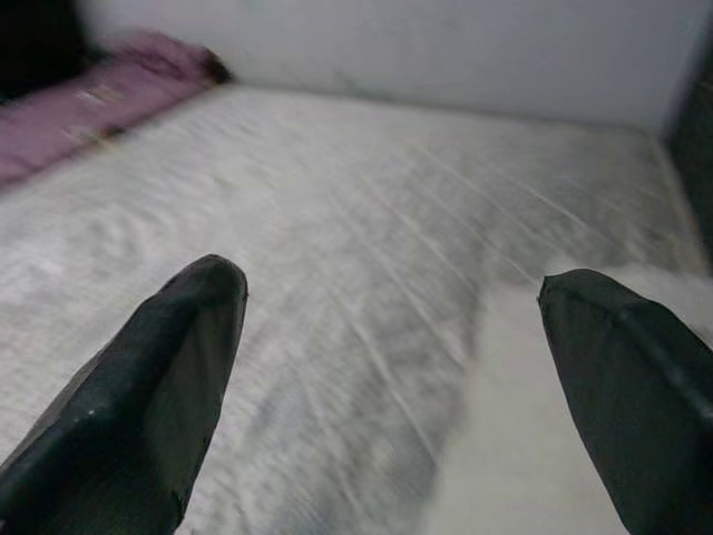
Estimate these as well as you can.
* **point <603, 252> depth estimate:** 28.1 in
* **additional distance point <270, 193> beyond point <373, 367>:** 13.0 in
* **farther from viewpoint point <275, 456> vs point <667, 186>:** point <667, 186>
